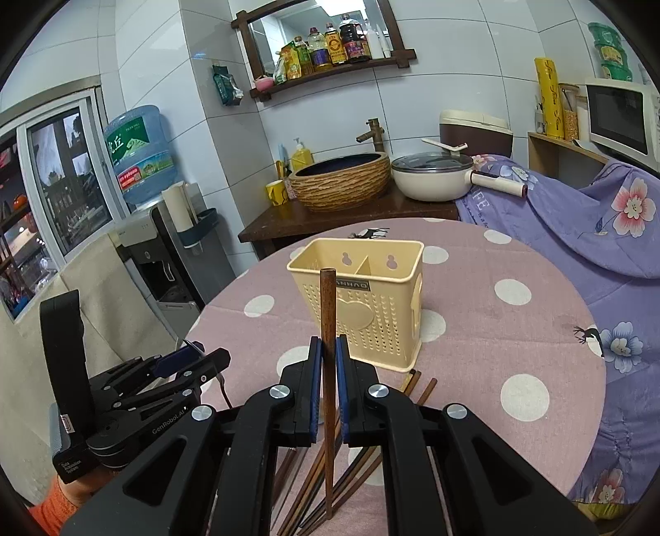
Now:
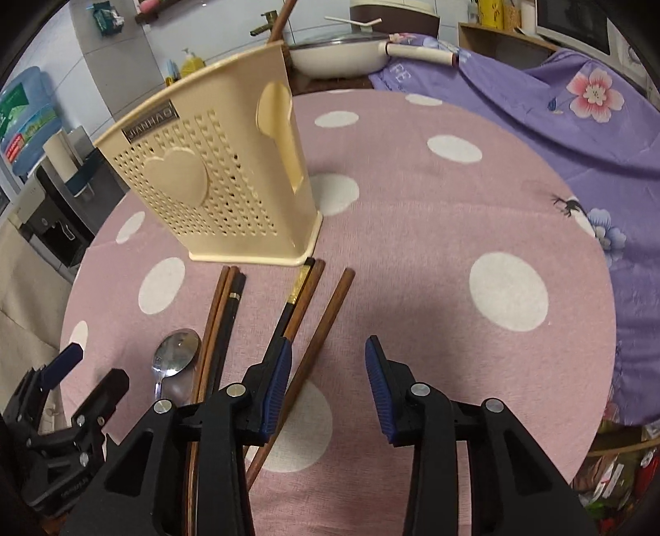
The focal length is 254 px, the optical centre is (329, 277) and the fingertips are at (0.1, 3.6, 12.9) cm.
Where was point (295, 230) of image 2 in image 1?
[408, 352]
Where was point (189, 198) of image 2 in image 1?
[352, 324]
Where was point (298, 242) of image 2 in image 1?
[408, 359]
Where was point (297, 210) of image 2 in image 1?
[412, 342]
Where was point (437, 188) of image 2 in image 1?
[495, 327]
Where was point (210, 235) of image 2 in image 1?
[353, 344]
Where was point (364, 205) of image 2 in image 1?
[448, 338]
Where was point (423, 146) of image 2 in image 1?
[491, 289]
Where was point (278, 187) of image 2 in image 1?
[409, 333]
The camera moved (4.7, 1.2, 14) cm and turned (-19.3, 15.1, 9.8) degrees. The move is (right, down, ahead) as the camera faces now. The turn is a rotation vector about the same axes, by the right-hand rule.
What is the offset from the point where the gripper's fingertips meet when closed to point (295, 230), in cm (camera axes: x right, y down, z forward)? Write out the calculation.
In image 1: (408, 352)
Lens distortion: too large to triangulate
Estimated depth ≈ 17.8 cm
Right of the camera = (x - centre x) · depth / focal length = (295 - 329) · 17.8 / 254 = -2.4 cm
Down from the camera = (y - centre y) · depth / focal length = (230 - 277) · 17.8 / 254 = -3.3 cm
From the fingertips = (right, down, depth) - fingertips = (-2.4, -3.3, 17.8) - (0.1, 3.6, 12.9) = (-2.5, -6.9, 4.9) cm
Is that point where the fingertips would close? no
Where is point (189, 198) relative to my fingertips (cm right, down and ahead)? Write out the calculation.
In image 1: (352, 324)
Lens distortion: too large to triangulate
Estimated depth ≈ 14.8 cm
Right of the camera ≈ -9.5 cm
Down from the camera ≈ -5.4 cm
From the fingertips = (right, down, depth) - fingertips = (-9.5, -5.4, 14.8) - (0.1, 3.6, 12.9) = (-9.6, -9.0, 1.9) cm
Is that point where the fingertips would close? no
